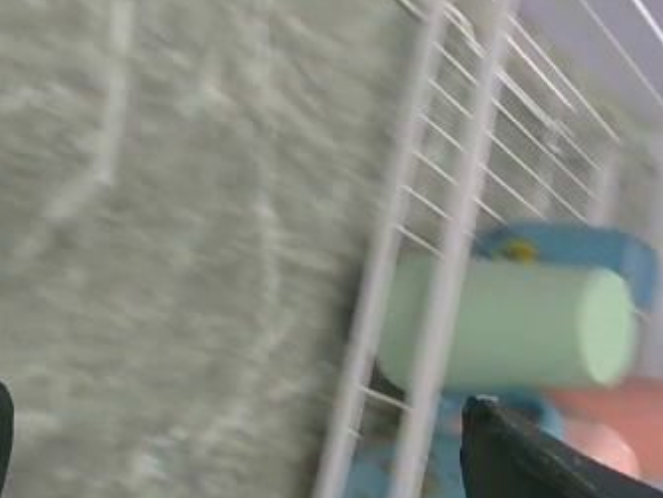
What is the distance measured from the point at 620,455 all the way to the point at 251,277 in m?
0.24

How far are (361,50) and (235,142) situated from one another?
0.448ft

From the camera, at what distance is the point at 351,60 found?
547 mm

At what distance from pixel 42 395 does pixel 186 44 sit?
21.1 centimetres

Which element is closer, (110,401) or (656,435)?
(110,401)

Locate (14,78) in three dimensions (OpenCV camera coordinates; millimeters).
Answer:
(-153, -82, 371)

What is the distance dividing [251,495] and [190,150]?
20.7 centimetres

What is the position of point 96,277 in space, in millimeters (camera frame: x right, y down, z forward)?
(-122, 15, 395)

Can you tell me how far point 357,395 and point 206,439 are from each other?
91 millimetres

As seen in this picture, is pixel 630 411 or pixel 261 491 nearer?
pixel 261 491

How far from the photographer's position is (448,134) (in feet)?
2.04

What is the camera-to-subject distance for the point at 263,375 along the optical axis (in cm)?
47.3

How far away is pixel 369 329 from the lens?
1.522 feet

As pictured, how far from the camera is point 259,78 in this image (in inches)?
19.11

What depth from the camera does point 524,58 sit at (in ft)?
2.30

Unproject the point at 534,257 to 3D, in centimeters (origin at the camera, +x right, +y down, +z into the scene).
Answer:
(13.0, 0.7, 51.7)

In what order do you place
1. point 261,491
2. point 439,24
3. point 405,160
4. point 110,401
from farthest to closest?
point 439,24 > point 405,160 > point 261,491 > point 110,401

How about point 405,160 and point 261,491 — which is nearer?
point 261,491

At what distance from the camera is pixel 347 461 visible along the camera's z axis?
44.4 centimetres

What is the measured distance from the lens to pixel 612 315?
41.7cm

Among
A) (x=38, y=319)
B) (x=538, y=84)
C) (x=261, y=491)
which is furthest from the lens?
(x=538, y=84)

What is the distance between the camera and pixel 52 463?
14.56 inches

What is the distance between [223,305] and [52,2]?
0.608 feet
